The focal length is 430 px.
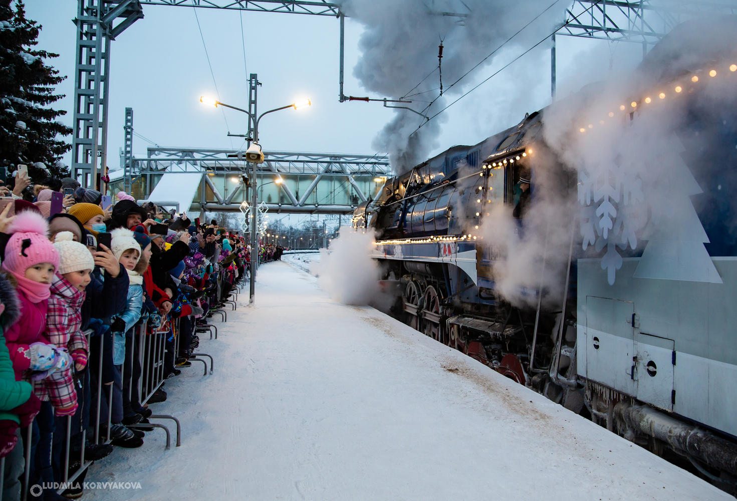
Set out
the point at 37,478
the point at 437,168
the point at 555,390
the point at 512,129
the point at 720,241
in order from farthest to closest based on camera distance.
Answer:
the point at 437,168 → the point at 512,129 → the point at 555,390 → the point at 720,241 → the point at 37,478

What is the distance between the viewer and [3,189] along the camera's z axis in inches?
116

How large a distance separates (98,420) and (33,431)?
684 millimetres

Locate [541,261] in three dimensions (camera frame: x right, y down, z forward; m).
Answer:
(1.86, 0.12, 4.62)

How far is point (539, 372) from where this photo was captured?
4.88m

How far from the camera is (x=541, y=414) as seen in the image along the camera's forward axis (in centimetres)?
376

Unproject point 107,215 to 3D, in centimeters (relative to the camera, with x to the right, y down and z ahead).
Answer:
(-217, -29, 357)

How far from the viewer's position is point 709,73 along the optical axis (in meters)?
2.82

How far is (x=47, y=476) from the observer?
2.17 metres

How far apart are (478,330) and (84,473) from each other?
5.07 m

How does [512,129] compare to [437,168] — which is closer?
[512,129]

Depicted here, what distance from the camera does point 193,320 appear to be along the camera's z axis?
564 centimetres

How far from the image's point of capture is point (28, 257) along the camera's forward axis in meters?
1.95

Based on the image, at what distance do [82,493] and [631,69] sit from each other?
4804 millimetres

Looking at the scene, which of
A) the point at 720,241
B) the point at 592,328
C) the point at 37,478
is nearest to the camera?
the point at 37,478

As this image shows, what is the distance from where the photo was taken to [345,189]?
35.4 meters

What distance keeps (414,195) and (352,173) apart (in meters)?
24.5

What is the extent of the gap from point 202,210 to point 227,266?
73.3ft

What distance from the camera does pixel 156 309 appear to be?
369 cm

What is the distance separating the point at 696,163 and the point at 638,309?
45.5 inches

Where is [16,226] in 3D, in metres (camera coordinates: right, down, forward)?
(-1.66, -0.11, 2.03)

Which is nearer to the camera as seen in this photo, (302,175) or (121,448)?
(121,448)

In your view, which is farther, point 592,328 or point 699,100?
point 592,328
